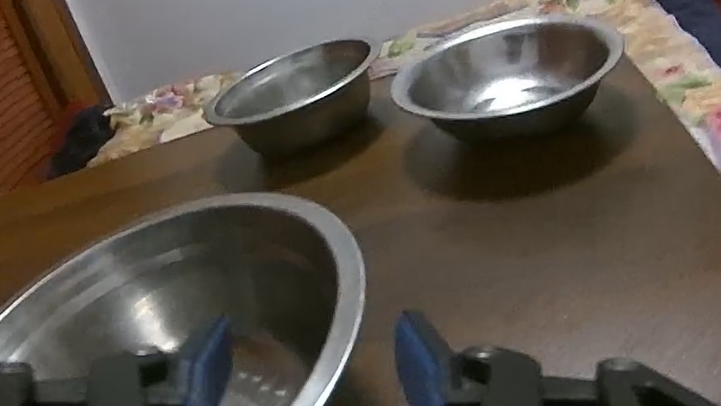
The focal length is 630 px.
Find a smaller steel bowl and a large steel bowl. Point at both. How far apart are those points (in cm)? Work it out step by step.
Smaller steel bowl: at (315, 107), depth ≈ 37.8 cm
Large steel bowl: at (273, 263), depth ≈ 21.7 cm
Difference in the image plane ≈ 7.5 cm
Depth difference = 37.8 - 21.7 = 16.1 cm
Distance = sqrt(difference in the image plane^2 + depth difference^2) = sqrt(7.5^2 + 16.1^2) = 17.8 cm
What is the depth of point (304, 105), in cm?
37.2
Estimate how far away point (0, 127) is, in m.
1.311
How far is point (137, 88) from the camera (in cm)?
255.0
